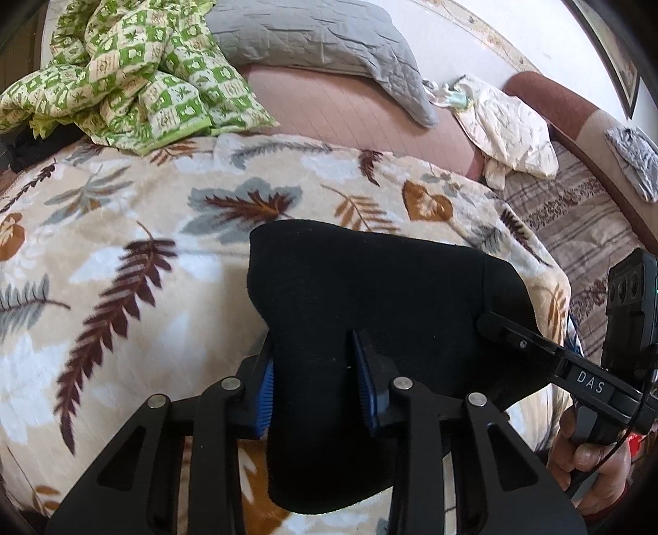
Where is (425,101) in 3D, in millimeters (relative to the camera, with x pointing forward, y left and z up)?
(434, -240, 371)

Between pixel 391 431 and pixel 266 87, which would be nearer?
pixel 391 431

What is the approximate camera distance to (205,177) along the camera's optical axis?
0.31 m

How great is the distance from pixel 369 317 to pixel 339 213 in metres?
0.22

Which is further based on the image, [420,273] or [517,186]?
[517,186]

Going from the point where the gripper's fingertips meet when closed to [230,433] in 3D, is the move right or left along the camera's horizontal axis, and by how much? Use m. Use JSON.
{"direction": "left", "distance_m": 0.025}

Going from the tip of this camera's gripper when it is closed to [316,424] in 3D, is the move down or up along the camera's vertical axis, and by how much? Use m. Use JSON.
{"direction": "down", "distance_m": 0.030}

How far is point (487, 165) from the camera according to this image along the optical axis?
58.9 cm

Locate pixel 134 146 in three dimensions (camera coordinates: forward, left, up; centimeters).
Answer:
(29.5, 29.3, 19.9)

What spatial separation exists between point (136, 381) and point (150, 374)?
0.01m

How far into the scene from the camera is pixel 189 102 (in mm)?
314

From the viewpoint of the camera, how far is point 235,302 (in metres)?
0.21

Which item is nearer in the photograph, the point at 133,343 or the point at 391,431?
the point at 391,431

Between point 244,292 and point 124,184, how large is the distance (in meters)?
0.24

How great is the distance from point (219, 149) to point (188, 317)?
0.29 metres

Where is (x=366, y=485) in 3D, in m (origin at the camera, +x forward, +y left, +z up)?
(0.078, -0.022, -0.093)

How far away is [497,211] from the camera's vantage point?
527mm

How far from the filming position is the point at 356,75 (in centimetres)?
44.0

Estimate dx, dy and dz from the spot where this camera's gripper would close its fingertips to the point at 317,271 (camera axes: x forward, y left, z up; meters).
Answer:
(0.009, -0.001, 0.034)

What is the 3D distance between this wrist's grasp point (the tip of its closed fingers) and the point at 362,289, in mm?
37

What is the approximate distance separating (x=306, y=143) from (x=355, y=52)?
227mm

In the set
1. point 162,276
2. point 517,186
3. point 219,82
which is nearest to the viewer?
point 162,276

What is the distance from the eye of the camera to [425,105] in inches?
17.28

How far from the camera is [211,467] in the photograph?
0.04 m

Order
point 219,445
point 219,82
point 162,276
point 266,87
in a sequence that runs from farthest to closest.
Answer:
point 266,87 > point 219,82 > point 162,276 > point 219,445

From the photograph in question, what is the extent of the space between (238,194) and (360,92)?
395mm

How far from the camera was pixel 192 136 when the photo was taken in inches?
14.20
